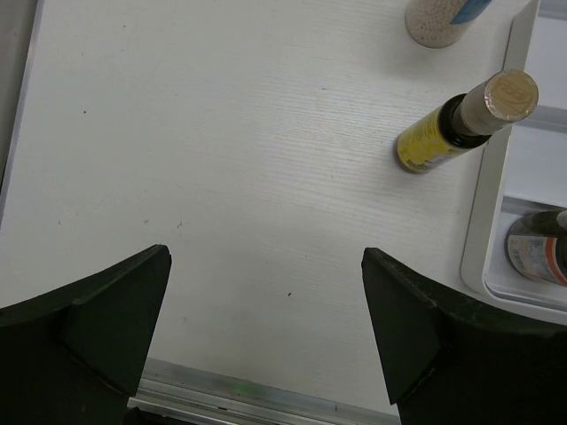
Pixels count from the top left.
Is pixel (436, 300) nearer to the point the photo was taken from than the metal rail located at (248, 394)? Yes or no?

Yes

Is pixel (439, 329) nearer to the point the photo was taken from than pixel (329, 212)? Yes or no?

Yes

How far does the camera sit from pixel (510, 21) (m)?

It's about 0.327m away.

Say whether pixel (19, 106) is located less than 0.56m from the camera that shot this. Yes or no?

Yes

What's the distance to pixel (392, 155) from the camera position (m)?

Its depth is about 0.330m.

